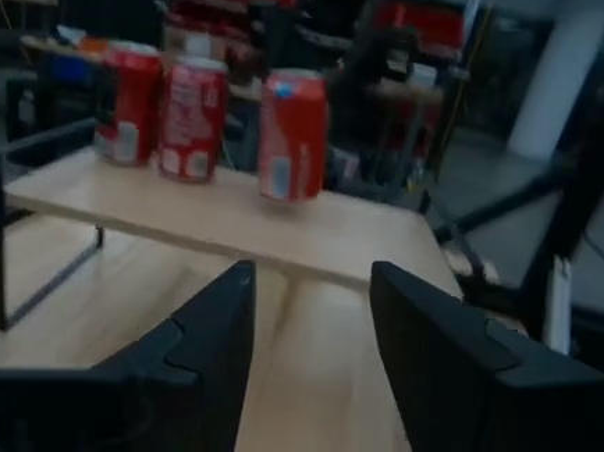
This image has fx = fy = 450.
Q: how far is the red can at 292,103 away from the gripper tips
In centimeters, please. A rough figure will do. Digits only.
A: 31
